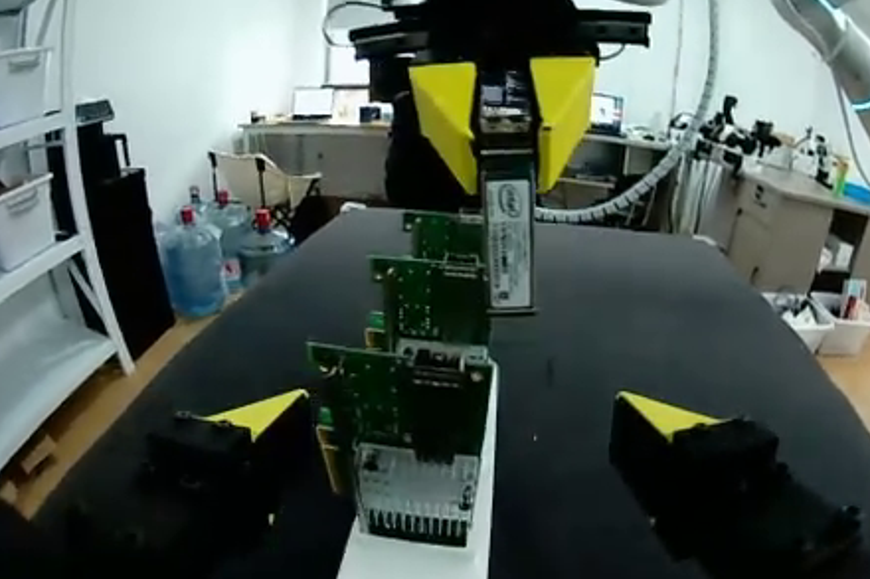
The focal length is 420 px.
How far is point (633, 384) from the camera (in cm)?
33.7
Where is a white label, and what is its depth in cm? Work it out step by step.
Pixel: (509, 198)
Edges: (509, 180), (509, 307)
Apparent size = 307 - 180 = 127 px
Actual size ≈ 3.4 cm
Distance = focal length × actual size / apparent size = 420 × 3.4 / 127 = 11.2 cm
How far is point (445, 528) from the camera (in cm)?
16.4
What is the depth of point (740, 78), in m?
2.418
